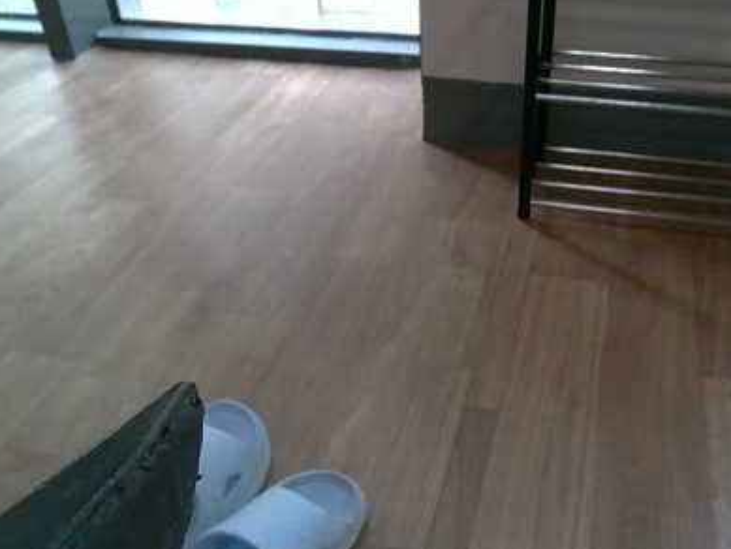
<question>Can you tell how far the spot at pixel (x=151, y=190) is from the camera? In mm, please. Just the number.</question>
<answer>1223</answer>
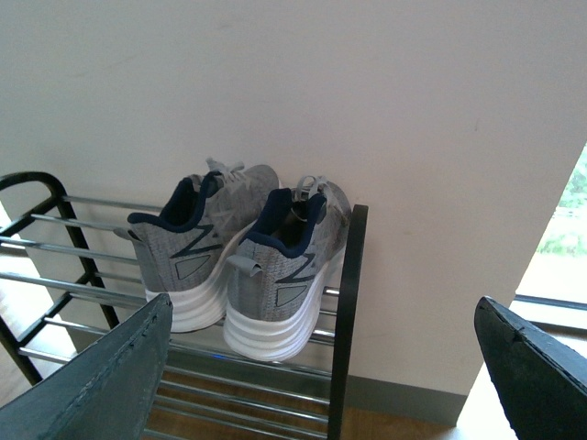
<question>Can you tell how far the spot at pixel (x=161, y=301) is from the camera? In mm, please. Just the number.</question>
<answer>94</answer>
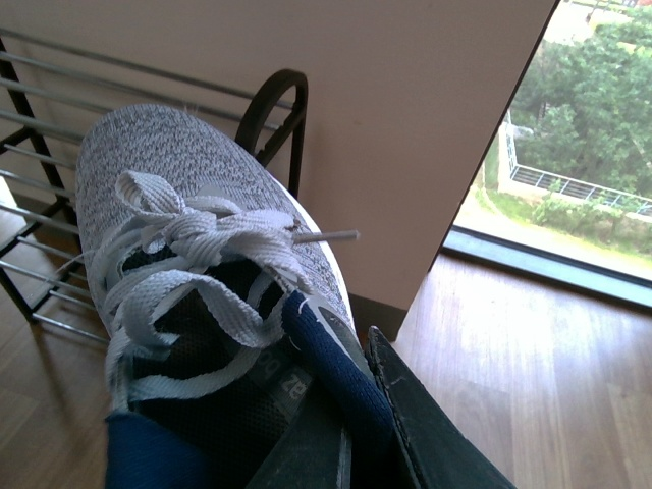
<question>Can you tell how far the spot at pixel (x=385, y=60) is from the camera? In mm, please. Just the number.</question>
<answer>367</answer>
